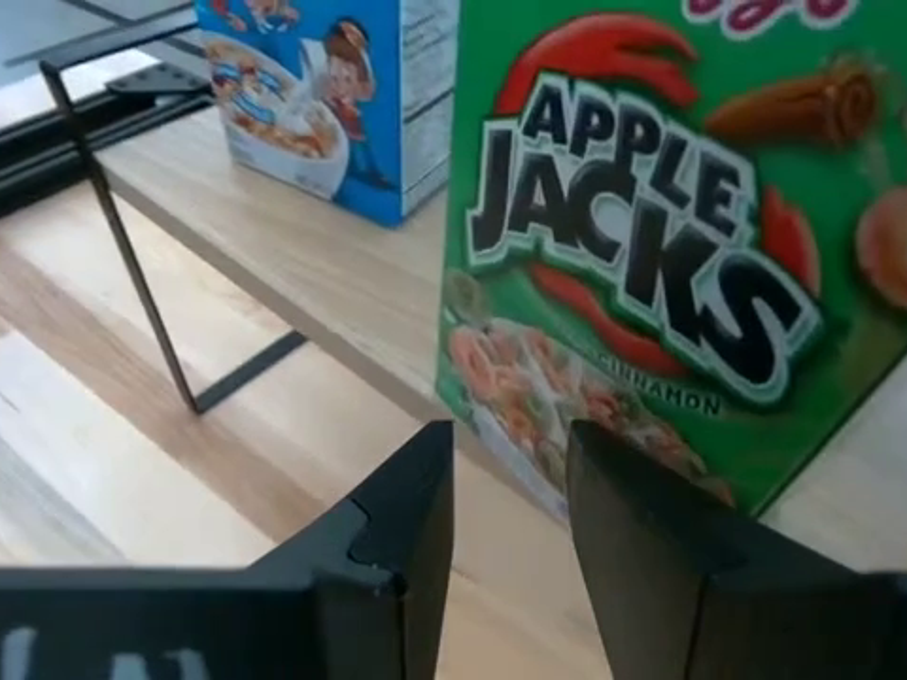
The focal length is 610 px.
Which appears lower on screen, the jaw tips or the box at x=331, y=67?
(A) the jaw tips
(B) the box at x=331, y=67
A
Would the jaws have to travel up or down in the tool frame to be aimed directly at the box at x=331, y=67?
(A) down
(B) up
B
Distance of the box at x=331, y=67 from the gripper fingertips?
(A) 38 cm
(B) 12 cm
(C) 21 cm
B
